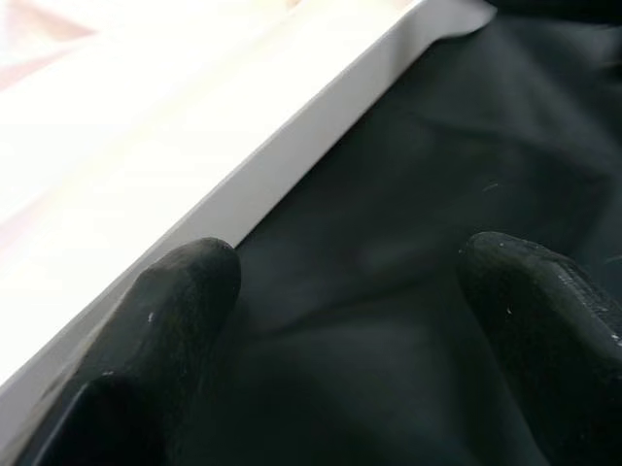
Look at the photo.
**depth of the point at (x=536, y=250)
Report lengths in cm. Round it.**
It's 8 centimeters away.

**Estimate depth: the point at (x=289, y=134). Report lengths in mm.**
Looks like 137 millimeters.

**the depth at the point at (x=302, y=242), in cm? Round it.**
Approximately 15 centimeters.

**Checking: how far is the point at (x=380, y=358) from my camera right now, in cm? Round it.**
About 11 centimeters.

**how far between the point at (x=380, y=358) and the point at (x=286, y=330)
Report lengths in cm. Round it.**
Approximately 3 centimeters.

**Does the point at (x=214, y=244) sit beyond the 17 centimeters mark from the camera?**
no

